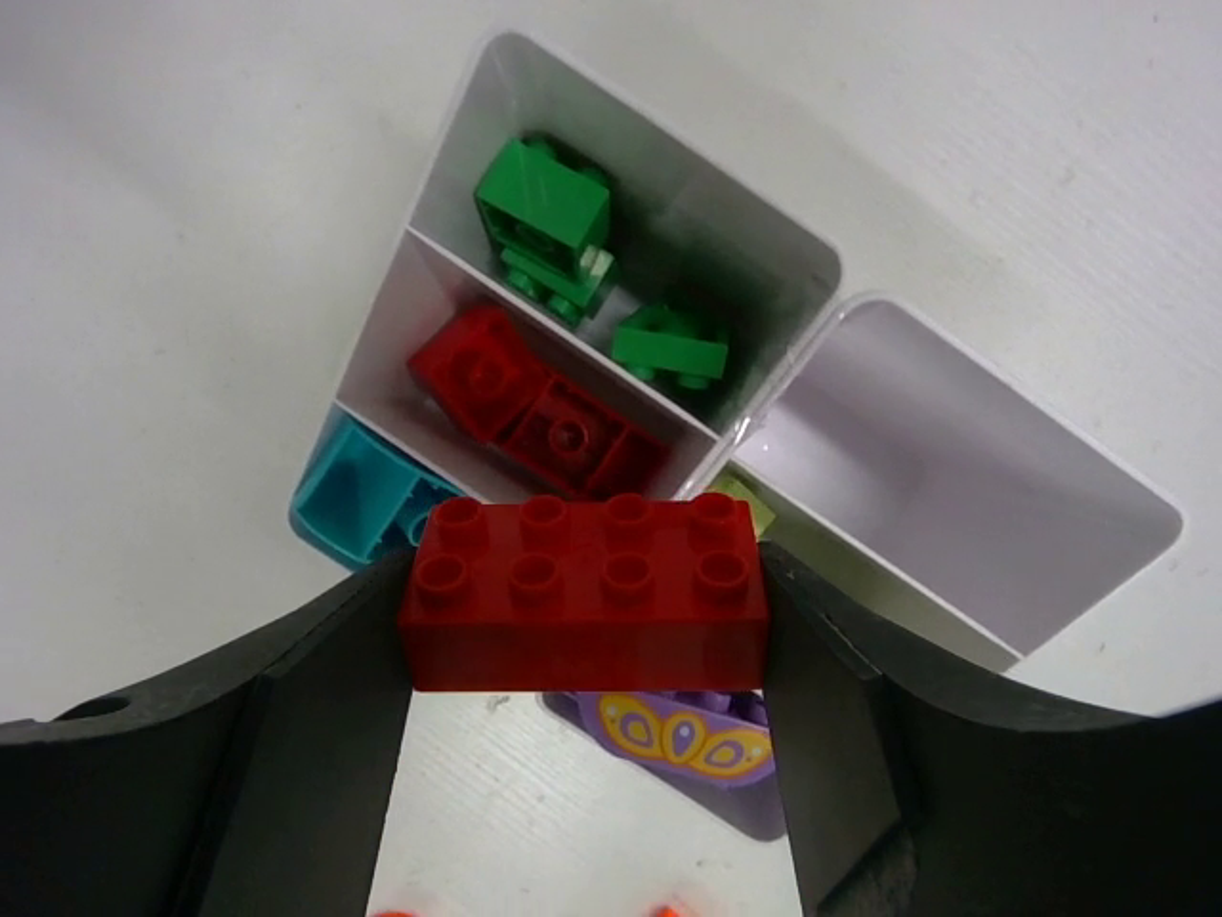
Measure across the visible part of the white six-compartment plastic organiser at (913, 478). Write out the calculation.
Physical span ≈ 19.2 cm
Edges: (412, 209), (1068, 622)
Apparent span = √((1068 - 412)² + (622 - 209)²) = 775 px
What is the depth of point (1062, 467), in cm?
18.6
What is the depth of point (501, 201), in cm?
20.4
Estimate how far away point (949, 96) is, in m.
0.289
